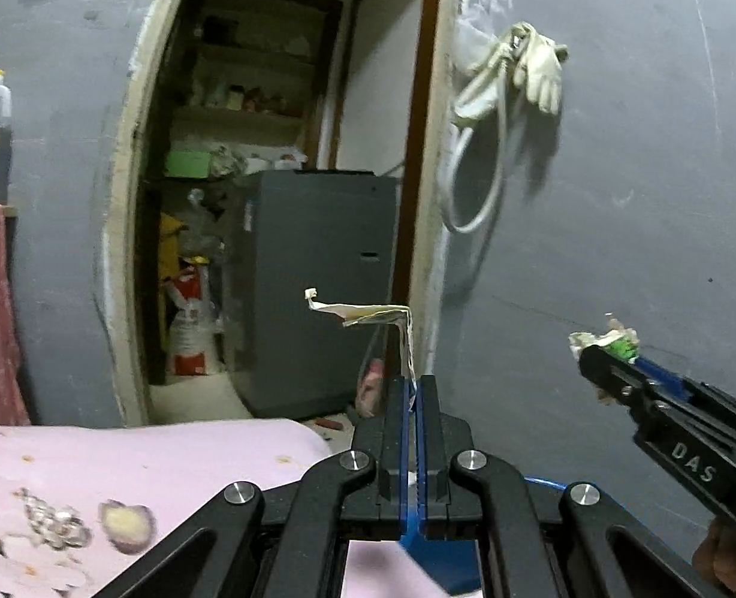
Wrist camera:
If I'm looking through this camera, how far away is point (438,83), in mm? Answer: 822
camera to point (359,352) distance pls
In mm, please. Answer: 1302
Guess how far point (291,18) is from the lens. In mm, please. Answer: 1664
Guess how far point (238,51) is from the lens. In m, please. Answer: 1.578
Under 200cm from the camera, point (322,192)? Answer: yep
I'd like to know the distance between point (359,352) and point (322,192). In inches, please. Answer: 22.3
